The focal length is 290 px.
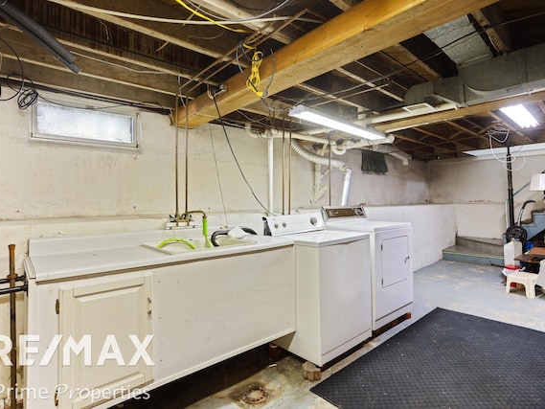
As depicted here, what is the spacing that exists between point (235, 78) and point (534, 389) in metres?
2.90

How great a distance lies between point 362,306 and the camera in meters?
2.34

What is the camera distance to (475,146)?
17.1ft

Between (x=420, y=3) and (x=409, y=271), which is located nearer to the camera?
(x=420, y=3)

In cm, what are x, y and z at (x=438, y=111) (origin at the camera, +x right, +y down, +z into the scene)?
(163, -91, 272)

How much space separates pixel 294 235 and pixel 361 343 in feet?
3.61

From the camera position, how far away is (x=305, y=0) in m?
1.44

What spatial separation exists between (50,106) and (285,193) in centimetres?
247

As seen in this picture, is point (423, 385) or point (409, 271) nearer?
point (423, 385)

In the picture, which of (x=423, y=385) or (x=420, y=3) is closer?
(x=420, y=3)

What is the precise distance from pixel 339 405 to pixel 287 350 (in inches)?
23.5

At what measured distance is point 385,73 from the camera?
91.3 inches

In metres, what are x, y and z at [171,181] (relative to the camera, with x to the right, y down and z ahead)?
(-0.97, -0.22, 2.82)

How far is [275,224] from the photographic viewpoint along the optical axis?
2.42 m

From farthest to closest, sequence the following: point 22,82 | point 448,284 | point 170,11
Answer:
1. point 448,284
2. point 22,82
3. point 170,11

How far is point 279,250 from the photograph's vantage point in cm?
210

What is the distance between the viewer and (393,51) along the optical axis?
2.04 meters

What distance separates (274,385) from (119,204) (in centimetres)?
191

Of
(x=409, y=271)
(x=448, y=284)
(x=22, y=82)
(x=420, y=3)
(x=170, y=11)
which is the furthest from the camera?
(x=448, y=284)

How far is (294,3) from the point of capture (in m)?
1.46

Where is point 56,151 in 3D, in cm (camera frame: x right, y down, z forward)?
(-166, -41, 227)

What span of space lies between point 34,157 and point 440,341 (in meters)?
3.58

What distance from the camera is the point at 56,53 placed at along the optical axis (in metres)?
1.50
